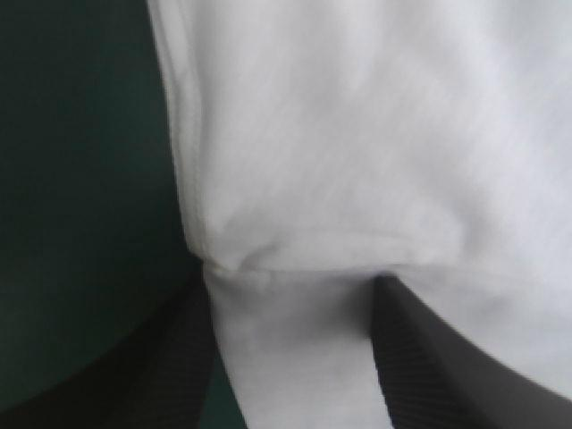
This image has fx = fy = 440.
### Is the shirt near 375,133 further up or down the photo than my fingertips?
up

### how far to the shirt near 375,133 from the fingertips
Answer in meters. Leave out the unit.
0.054

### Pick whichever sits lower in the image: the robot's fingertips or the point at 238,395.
the point at 238,395

